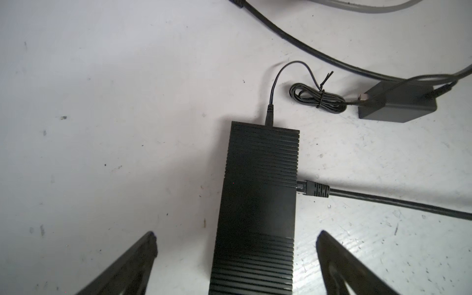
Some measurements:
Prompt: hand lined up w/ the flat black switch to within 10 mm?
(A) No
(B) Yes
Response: (A)

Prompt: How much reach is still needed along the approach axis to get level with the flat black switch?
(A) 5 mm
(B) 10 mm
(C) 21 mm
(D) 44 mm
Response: (D)

